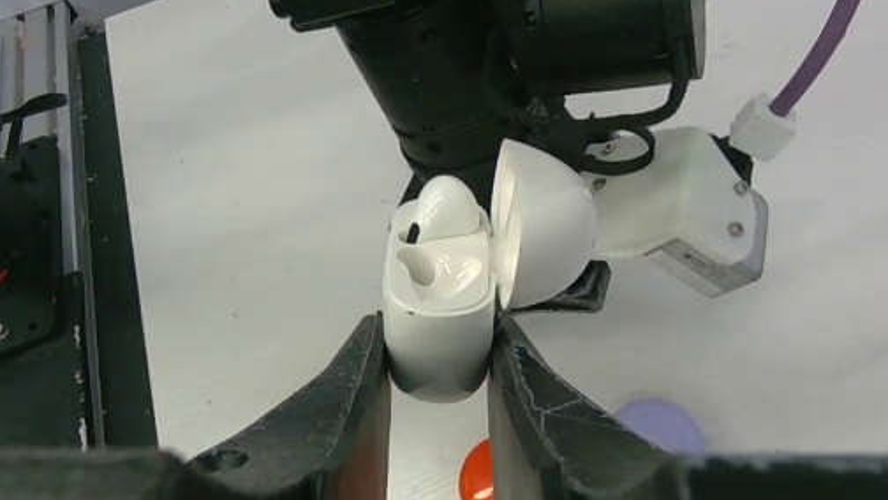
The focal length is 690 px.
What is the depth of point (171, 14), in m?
0.638
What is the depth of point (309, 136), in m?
0.517
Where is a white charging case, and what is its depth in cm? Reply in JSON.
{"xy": [436, 328], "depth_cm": 11.5}
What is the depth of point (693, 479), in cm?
3.8
